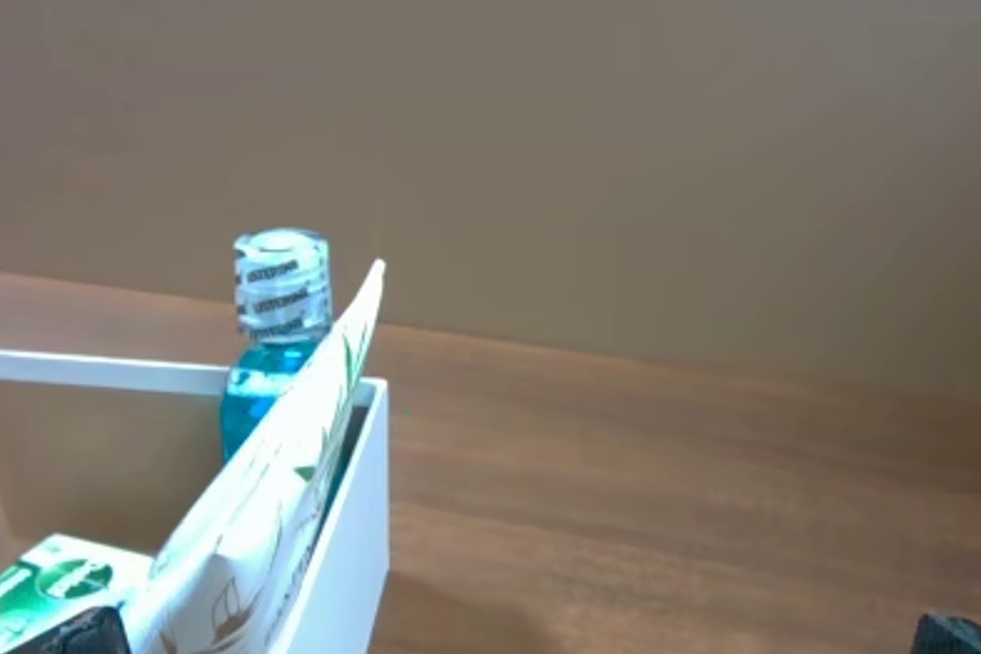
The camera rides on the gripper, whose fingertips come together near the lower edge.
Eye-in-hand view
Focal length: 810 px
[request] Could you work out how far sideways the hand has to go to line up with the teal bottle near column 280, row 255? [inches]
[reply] Left by 3.4in.
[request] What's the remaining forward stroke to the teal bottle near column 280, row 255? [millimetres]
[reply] About 184mm.
